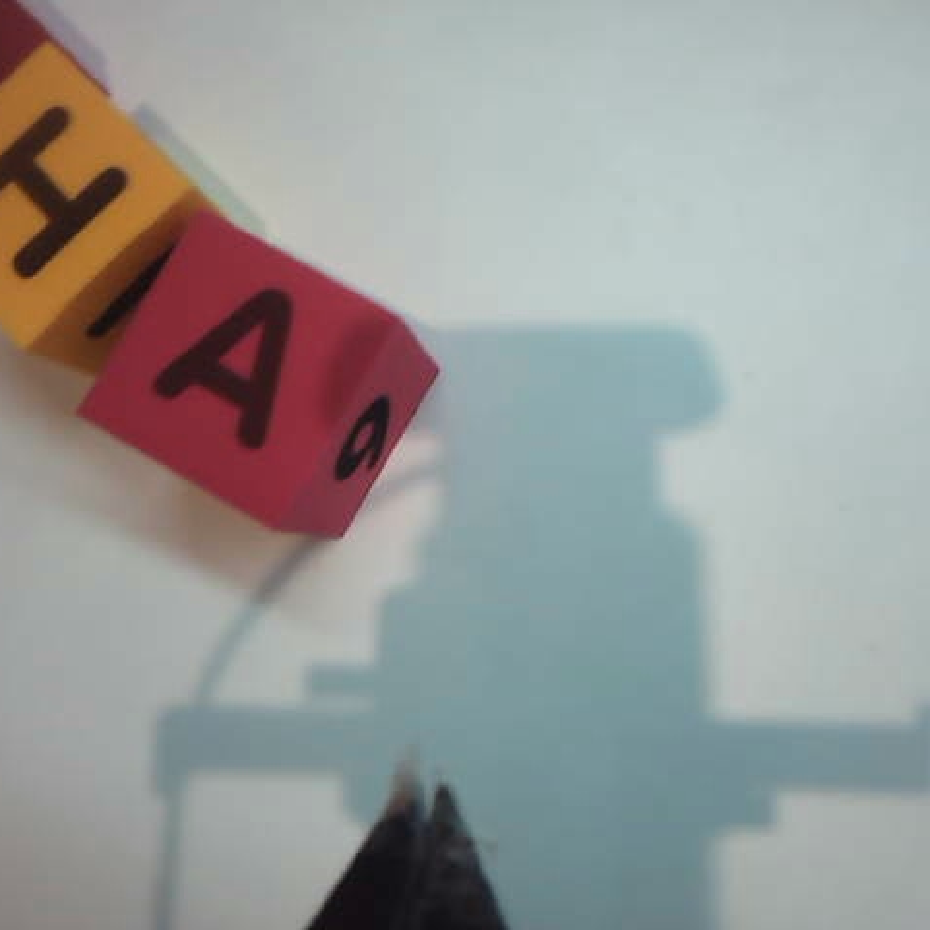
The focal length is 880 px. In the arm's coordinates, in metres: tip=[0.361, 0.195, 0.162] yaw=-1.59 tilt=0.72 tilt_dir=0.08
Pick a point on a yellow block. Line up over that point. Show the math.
Yellow block: pixel (47, 202)
Spot straight below the gripper: (518, 695)
Gap right in the picture ~ -0.099 m
Gap up in the picture ~ 0.104 m
Picture right, in the arm's axes = (cos(yaw), sin(yaw)) = (cos(-1.59), sin(-1.59)) = (-0.019, -1.000)
Picture up, in the arm's axes = (-sin(yaw), cos(yaw)) = (1.000, -0.019)
Move = gap right * picture right + gap up * picture up = -0.099 * (-0.019, -1.000) + 0.104 * (1.000, -0.019) = (0.106, 0.097) m
New position = tip + move = (0.361, 0.195) + (0.106, 0.097) = (0.467, 0.292) m
Distance to move = sqrt(0.106**2 + 0.097**2) = 0.144 m
Lined up to begin with (within 0.02 m)? 0.144 >= 0.02, so no
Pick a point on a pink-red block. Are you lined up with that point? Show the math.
Pink-red block: pixel (262, 378)
Spot straight below the gripper: (518, 695)
Gap right in the picture ~ -0.050 m
Gap up in the picture ~ 0.066 m
Picture right, in the arm's axes = (cos(yaw), sin(yaw)) = (cos(-1.59), sin(-1.59)) = (-0.019, -1.000)
Picture up, in the arm's axes = (-sin(yaw), cos(yaw)) = (1.000, -0.019)
Move = gap right * picture right + gap up * picture up = -0.050 * (-0.019, -1.000) + 0.066 * (1.000, -0.019) = (0.067, 0.049) m
New position = tip + move = (0.361, 0.195) + (0.067, 0.049) = (0.428, 0.244) m
Distance to move = sqrt(0.067**2 + 0.049**2) = 0.083 m
Lined up (within 0.02 m)? 0.083 >= 0.02, so no
